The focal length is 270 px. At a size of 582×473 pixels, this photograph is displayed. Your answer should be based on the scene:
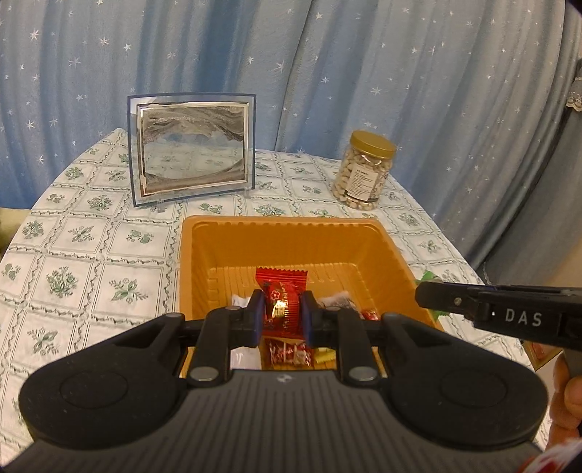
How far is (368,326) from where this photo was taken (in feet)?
0.303

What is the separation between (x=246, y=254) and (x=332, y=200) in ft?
0.852

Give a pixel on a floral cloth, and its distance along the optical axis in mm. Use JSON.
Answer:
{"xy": [91, 255], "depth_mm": 295}

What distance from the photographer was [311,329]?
0.100 metres

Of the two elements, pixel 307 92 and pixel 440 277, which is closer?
pixel 440 277

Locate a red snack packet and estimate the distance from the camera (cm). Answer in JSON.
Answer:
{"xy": [282, 291], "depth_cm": 14.9}

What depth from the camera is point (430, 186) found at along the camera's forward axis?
2.913ft

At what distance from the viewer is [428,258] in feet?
1.462

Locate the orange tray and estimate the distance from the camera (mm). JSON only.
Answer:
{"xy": [291, 227], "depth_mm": 338}

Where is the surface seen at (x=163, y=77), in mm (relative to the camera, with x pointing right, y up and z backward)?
(-290, 368, -531)

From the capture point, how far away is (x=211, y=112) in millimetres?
395

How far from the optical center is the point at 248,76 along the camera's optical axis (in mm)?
543

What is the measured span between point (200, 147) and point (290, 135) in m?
0.339

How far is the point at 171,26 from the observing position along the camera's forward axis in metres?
0.449

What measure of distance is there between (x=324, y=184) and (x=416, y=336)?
52.3 cm

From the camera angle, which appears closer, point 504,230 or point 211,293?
point 211,293

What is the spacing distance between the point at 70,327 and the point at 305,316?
10.76 inches

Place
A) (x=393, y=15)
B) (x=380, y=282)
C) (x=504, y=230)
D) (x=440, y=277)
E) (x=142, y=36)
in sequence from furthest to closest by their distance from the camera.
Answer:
(x=504, y=230) → (x=393, y=15) → (x=142, y=36) → (x=440, y=277) → (x=380, y=282)

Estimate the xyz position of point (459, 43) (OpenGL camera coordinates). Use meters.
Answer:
(0.569, 0.602, -0.577)

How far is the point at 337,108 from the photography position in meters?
0.702
